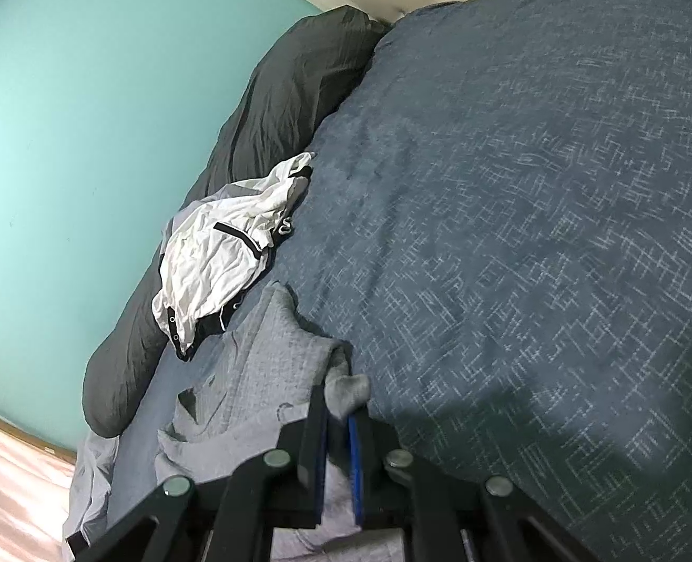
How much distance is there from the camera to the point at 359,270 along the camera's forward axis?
0.322 m

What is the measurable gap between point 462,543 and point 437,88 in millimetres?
504

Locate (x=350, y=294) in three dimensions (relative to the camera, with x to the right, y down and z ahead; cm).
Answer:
(0.5, 1.3, 31.4)

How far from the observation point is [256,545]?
45 mm

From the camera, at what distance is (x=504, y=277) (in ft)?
0.617

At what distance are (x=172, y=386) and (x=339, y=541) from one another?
0.647 metres

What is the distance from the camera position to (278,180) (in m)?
0.741

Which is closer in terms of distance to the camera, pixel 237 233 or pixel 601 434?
pixel 601 434

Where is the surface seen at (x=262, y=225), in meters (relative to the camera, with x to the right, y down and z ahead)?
(-0.154, -0.105, 0.582)

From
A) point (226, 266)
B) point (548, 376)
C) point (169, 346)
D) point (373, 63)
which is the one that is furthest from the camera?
point (169, 346)

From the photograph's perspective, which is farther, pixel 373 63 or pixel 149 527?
pixel 373 63

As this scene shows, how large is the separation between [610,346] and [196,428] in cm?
52.7

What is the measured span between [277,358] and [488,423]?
21.9cm

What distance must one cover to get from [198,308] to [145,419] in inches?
18.87

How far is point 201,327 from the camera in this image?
0.626 metres

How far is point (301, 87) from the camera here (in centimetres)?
73.5

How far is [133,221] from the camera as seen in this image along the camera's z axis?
97.1 centimetres

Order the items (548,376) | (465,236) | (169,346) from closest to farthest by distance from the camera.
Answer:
(548,376) < (465,236) < (169,346)

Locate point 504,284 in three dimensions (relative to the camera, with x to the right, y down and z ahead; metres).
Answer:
(0.099, 0.000, 0.186)

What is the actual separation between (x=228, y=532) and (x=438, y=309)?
0.200 m

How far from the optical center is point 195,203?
0.704 m

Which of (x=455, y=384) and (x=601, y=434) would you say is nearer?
(x=601, y=434)

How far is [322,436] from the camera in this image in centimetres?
8.7
